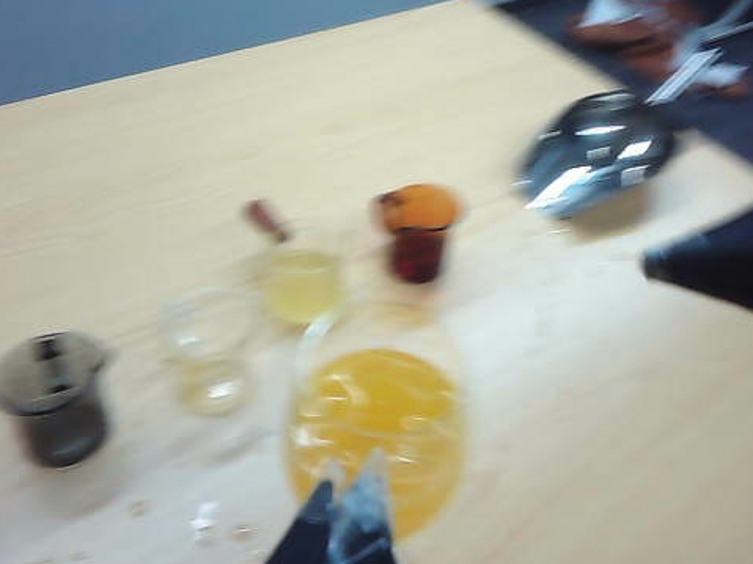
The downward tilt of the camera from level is 46°.
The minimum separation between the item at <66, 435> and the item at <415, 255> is 235 mm.
